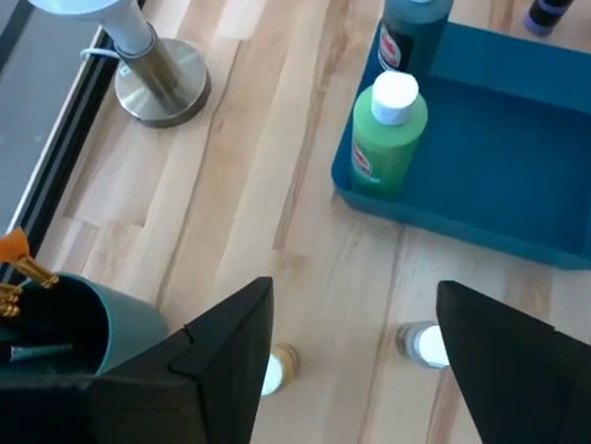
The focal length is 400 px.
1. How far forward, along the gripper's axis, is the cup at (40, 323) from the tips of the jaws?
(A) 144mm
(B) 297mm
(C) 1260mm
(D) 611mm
(A) 144mm
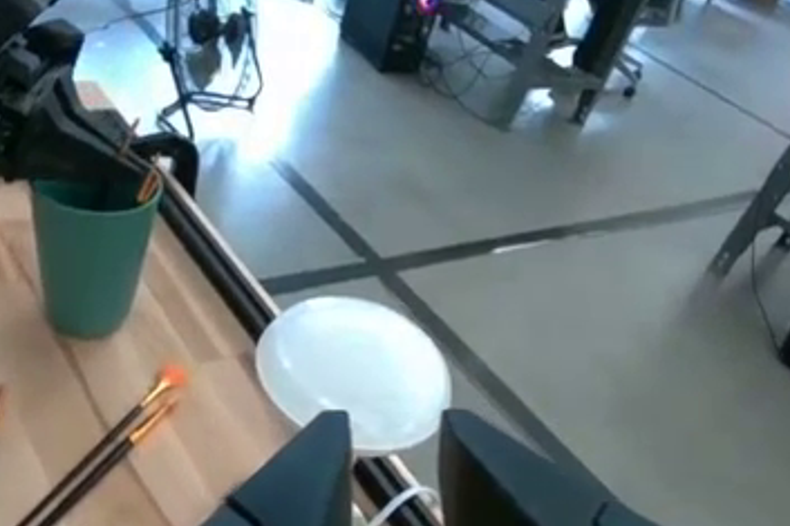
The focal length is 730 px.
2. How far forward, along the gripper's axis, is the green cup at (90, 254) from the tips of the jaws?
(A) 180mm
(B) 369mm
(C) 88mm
(B) 369mm
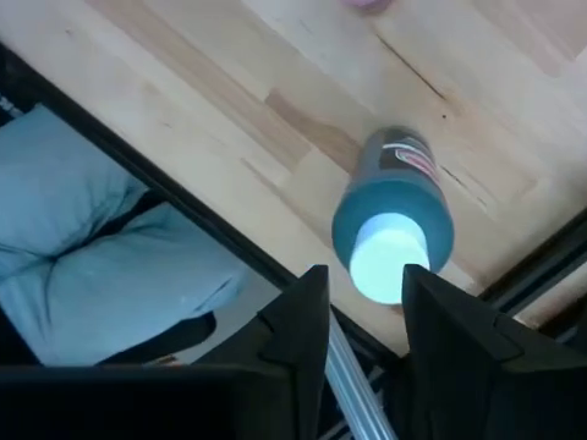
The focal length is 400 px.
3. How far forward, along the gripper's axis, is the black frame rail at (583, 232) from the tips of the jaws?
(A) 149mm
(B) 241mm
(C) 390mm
(A) 149mm
